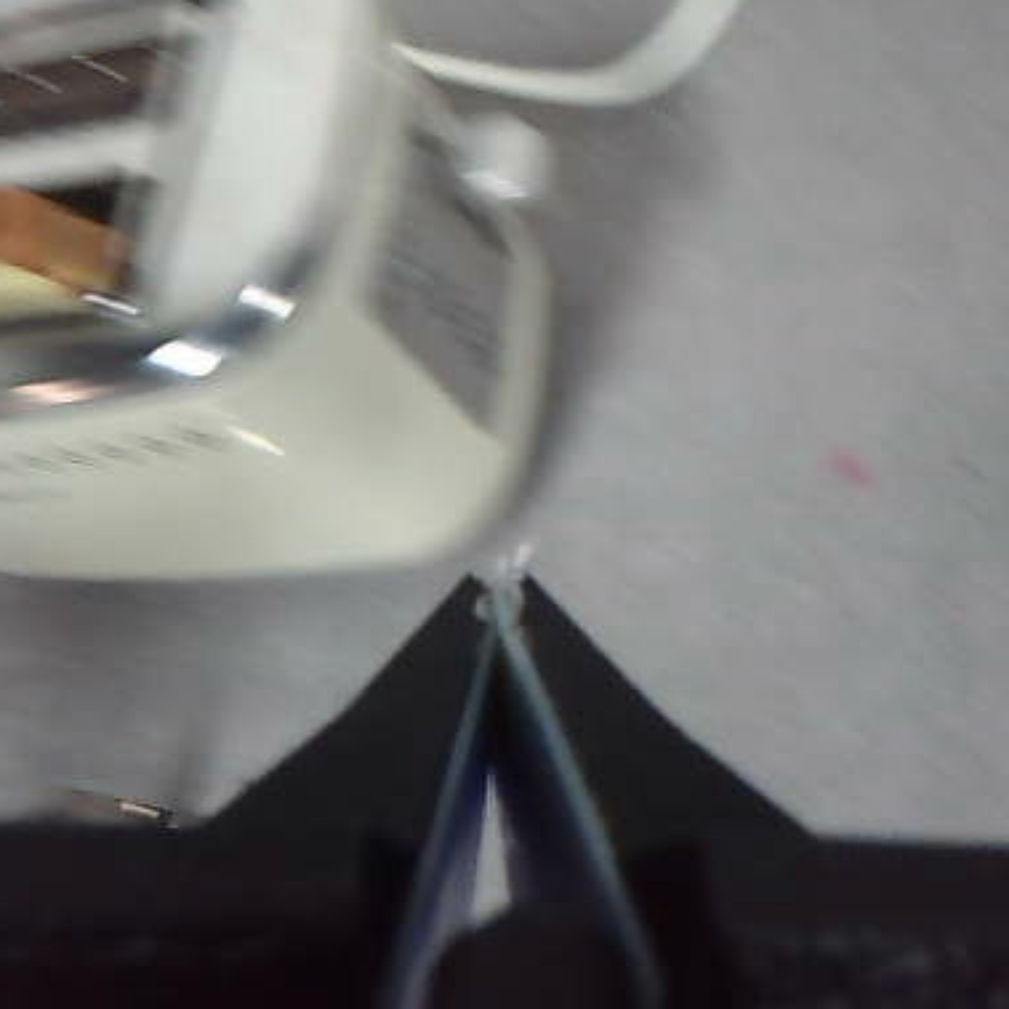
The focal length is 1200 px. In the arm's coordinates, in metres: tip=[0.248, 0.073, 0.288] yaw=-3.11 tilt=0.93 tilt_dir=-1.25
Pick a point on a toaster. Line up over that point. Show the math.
Toaster: pixel (299, 371)
Where the gripper would land: (828, 877)
Gap right in the image ~ -0.100 m
Gap up in the image ~ 0.103 m
Image right, in the arm's axes = (cos(yaw), sin(yaw)) = (cos(-3.11), sin(-3.11)) = (-1.000, -0.032)
Image up, in the arm's axes = (-sin(yaw), cos(yaw)) = (0.032, -1.000)
Move = gap right * image right + gap up * image up = -0.100 * (-1.000, -0.032) + 0.103 * (0.032, -1.000) = (0.103, -0.100) m
Goal = tip + move = (0.248, 0.073) + (0.103, -0.100) = (0.351, -0.027) m
Distance to move = sqrt(0.103**2 + (-0.100)**2) = 0.144 m
Lined up already (within 0.02 m)? 0.144 >= 0.02, so no
